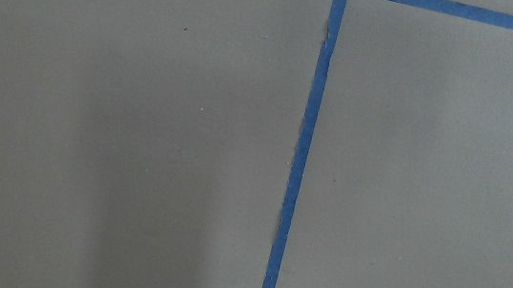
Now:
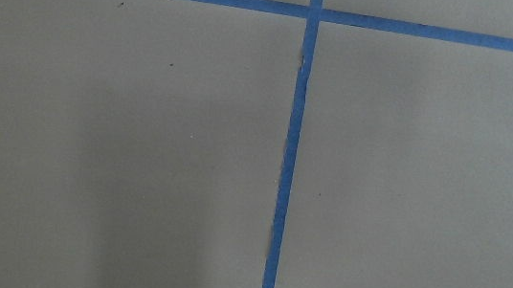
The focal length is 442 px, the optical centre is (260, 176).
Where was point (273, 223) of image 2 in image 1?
[282, 207]
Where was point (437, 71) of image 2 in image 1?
[473, 56]
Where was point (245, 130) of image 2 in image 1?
[259, 106]
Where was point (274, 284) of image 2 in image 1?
[278, 271]
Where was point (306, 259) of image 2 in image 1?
[315, 248]
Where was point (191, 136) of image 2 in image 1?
[201, 108]
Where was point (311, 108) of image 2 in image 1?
[332, 87]
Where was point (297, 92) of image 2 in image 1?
[318, 68]
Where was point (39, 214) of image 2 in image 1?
[35, 181]
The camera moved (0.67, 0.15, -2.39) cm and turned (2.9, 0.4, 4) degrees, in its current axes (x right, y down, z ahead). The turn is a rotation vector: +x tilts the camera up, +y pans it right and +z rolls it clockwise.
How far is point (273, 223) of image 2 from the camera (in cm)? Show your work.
Same point in image 1: (282, 207)
Lens distortion: small
Corrected for the turn = (282, 207) rotated by (-2.9, -0.4, -4) degrees = (282, 228)
Disparity in x = 282 - 273 = 9 px, too small to triangulate
Depth ≈ 36.8 cm
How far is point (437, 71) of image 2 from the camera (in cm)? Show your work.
Same point in image 1: (473, 56)
Lens distortion: small
Corrected for the turn = (473, 56) rotated by (-2.9, -0.4, -4) degrees = (458, 66)
Disparity in x = 458 - 437 = 21 px
Pixels from centre = 458 - 260 = 198 px
Depth = (focal length · move right - pixels from centre · move ahead) / disparity = (442 · 0.67 - 198 · (-2.39)) / 21 = (296.14 - (-473.22)) / 21 = 769.36 / 21 = 36.6 cm
